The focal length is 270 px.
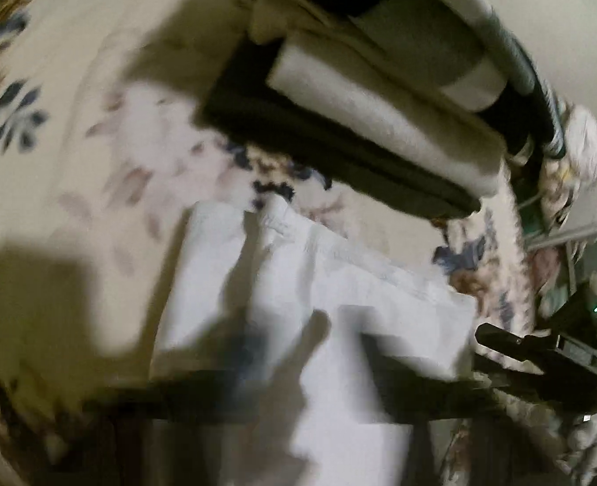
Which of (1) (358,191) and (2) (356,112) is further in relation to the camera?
(1) (358,191)

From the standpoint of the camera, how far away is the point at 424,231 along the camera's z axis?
25.4 centimetres

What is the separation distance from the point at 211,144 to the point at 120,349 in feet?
0.448

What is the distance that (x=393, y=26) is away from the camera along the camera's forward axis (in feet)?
0.340

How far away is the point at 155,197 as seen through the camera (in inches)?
5.48

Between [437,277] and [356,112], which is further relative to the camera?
[437,277]

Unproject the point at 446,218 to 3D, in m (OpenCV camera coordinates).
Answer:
(0.167, -0.027, 0.271)

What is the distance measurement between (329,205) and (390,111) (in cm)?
8.4

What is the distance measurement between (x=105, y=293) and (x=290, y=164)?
15.1 centimetres

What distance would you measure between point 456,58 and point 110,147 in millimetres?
212

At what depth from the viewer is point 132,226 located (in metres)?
0.129

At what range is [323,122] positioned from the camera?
165mm

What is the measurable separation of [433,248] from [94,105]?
321 mm

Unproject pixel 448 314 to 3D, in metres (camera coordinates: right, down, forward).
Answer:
(0.146, 0.070, 0.227)

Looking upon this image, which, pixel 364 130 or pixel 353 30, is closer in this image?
pixel 353 30

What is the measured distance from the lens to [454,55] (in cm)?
10.7

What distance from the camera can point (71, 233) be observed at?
109mm

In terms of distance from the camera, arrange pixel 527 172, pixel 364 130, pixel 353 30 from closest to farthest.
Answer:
pixel 353 30
pixel 364 130
pixel 527 172

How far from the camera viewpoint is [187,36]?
0.549 feet

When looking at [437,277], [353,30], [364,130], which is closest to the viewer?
[353,30]

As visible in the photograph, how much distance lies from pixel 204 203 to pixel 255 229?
34 millimetres

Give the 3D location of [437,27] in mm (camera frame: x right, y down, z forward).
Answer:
(74, -114, 94)

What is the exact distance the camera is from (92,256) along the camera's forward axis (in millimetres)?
114
